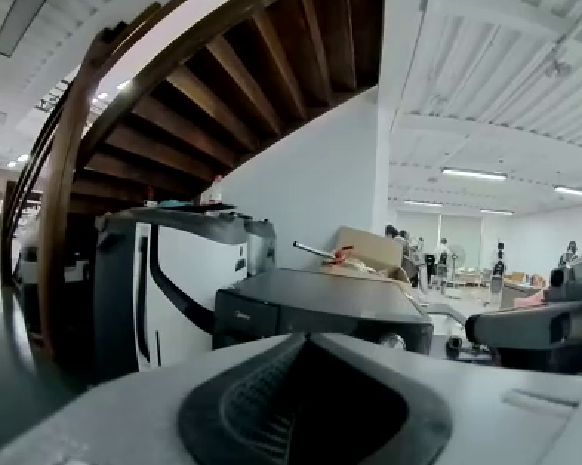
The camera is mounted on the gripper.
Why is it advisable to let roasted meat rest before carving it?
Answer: Resting allows the juices to redistribute, so that the meat remains moist when it is cut.
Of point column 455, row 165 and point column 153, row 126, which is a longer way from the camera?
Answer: Point column 455, row 165 is further away.
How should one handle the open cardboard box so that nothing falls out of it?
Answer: It should be kept upright and supported from beneath with both hands.
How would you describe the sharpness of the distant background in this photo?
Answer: The distant background appears soft and somewhat blurred, with little fine detail.
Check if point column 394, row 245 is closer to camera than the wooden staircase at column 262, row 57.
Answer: No.
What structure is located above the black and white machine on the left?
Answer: A wooden staircase.
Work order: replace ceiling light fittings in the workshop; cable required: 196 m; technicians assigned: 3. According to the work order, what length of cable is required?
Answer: 196 m
